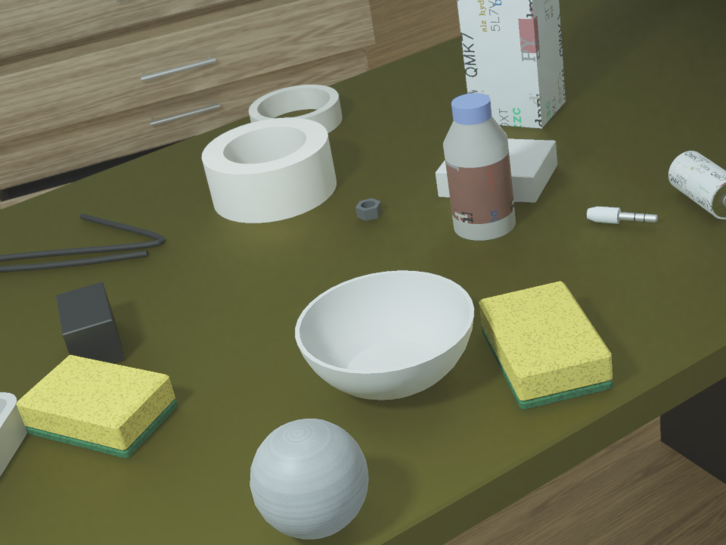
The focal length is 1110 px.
3D dist pixel (38,435) to the ball at (309,478): 0.251 meters
depth of the plug at (617,216): 0.869 meters
camera depth of the ball at (309,478): 0.591 meters
